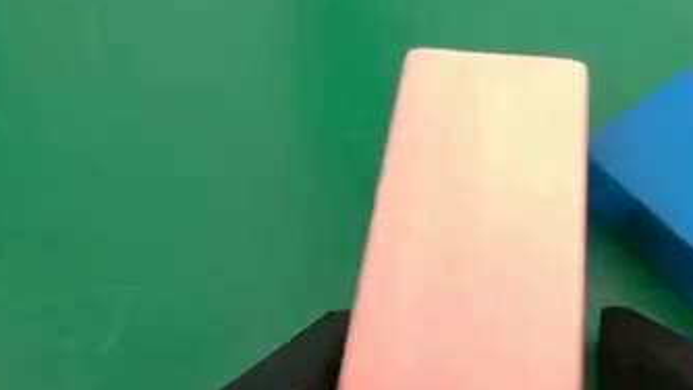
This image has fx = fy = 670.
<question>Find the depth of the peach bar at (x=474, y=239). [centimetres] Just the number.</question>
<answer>8.7</answer>
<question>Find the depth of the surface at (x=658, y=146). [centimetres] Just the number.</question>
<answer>10.7</answer>
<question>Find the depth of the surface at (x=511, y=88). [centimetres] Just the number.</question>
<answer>9.9</answer>
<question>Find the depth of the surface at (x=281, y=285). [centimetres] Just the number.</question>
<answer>12.0</answer>
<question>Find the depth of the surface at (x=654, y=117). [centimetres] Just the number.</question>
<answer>11.0</answer>
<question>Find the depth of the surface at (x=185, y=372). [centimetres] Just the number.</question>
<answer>11.4</answer>
